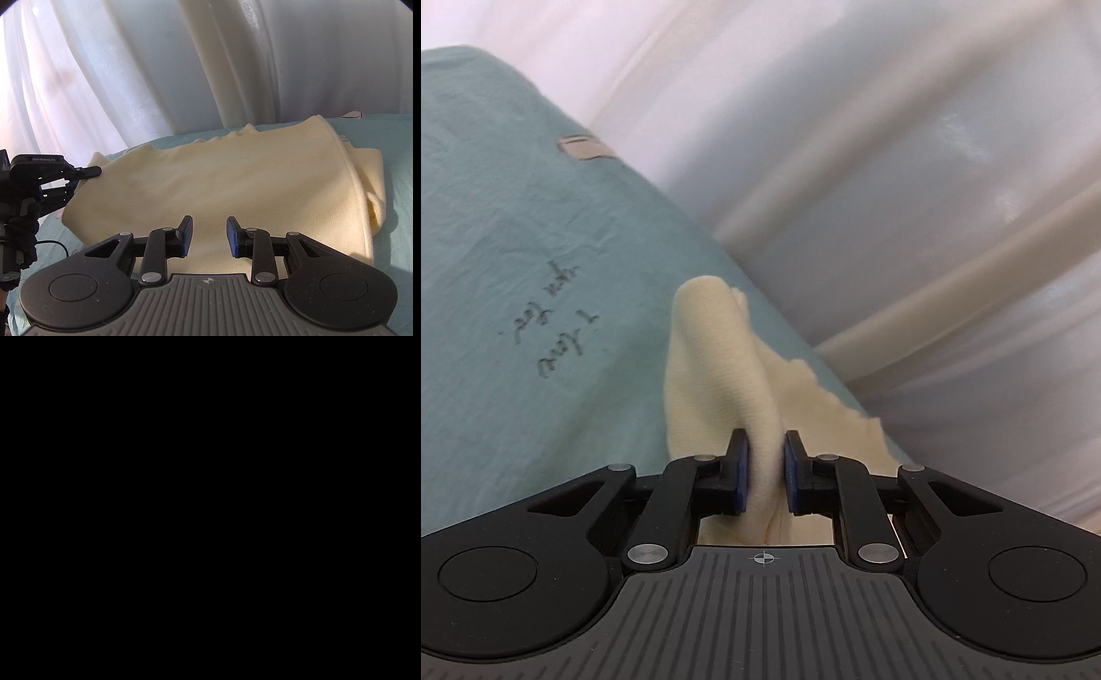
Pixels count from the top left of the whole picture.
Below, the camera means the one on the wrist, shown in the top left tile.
[request] The point at (x=283, y=113) is how far from the camera?
A) 112mm
B) 217mm
C) 419mm
[reply] C
[request] What's the distance to the point at (x=284, y=104) from the camera position?
A) 239mm
B) 402mm
C) 1136mm
D) 676mm
[reply] B
[request] Depth comparison between the point at (x=153, y=269) and the point at (x=161, y=25): which is farther?
A) the point at (x=153, y=269)
B) the point at (x=161, y=25)
[reply] B
[request] How far is the point at (x=177, y=283) from where the picture was taken?
A) 26mm
B) 54mm
[reply] B
[request] Distance of the point at (x=280, y=58) from the lens?
A) 706mm
B) 1031mm
C) 331mm
D) 483mm
[reply] C
[request] Is the gap between the camera and the point at (x=329, y=87) smaller than 500mm?
A) No
B) Yes
[reply] B
